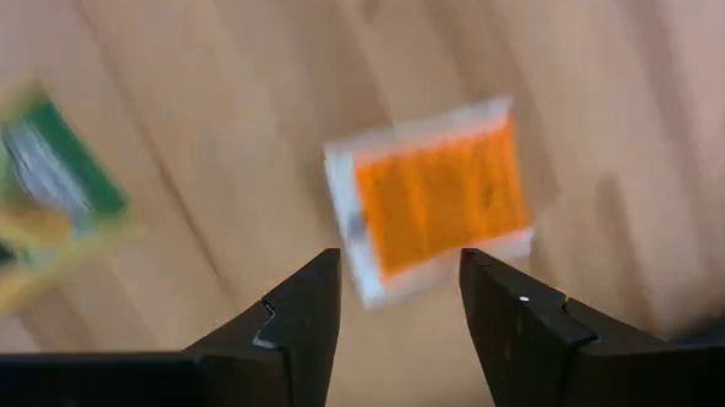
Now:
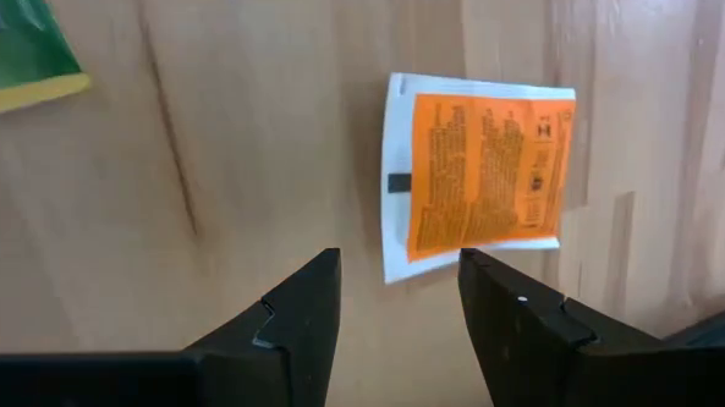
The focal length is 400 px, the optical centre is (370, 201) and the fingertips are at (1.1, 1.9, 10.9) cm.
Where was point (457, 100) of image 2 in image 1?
[389, 148]
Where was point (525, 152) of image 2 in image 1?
[468, 169]
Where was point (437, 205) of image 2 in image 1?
[396, 228]
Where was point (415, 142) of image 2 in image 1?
[361, 187]
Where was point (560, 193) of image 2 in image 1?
[521, 196]
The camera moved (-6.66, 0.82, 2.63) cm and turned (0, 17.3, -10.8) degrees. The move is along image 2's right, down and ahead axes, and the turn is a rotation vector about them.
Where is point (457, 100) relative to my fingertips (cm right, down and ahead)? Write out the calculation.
Match in image 1: (389, 148)
Lens distortion: small
With the camera's turn undone = (389, 148) rotated by (0, -17.3, 10.8) degrees = (277, 139)
Shift in x = 277 - 457 = -180 px
Pixels from centre = 277 - 370 = -93 px
Depth = (focal length * move right - pixels from centre * move ahead) / shift = (400 * (-6.66) - (-93) * 2.63) / (-180) = (-2664 - (-244.59)) / (-180) = -2419.41 / (-180) = 13.4 cm
Right of the camera = (x - centre x) * depth / focal length = (457 - 370) * 13.4 / 400 = 2.9 cm
Down from the camera = (y - centre y) * depth / focal length = (100 - 201) * 13.4 / 400 = -3.4 cm
Offset = (right, down, depth) - fingertips = (2.9, -3.4, 13.4) - (1.1, 1.9, 10.9) = (1.8, -5.3, 2.5) cm
Between the fingers? no
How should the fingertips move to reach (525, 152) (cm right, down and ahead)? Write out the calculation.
Match in image 1: (468, 169)
Lens distortion: small
With the camera's turn undone = (468, 169) rotated by (0, -17.3, 10.8) degrees = (350, 177)
Shift in x = 350 - 525 = -175 px
Pixels from centre = 350 - 370 = -20 px
Depth = (focal length * move right - pixels from centre * move ahead) / shift = (400 * (-6.66) - (-20) * 2.63) / (-175) = (-2664 - (-52.6)) / (-175) = -2611.4 / (-175) = 14.9 cm
Right of the camera = (x - centre x) * depth / focal length = (525 - 370) * 14.9 / 400 = 5.8 cm
Down from the camera = (y - centre y) * depth / focal length = (152 - 201) * 14.9 / 400 = -1.8 cm
Offset = (right, down, depth) - fingertips = (5.8, -1.8, 14.9) - (1.1, 1.9, 10.9) = (4.7, -3.7, 4.0) cm
Between the fingers? no
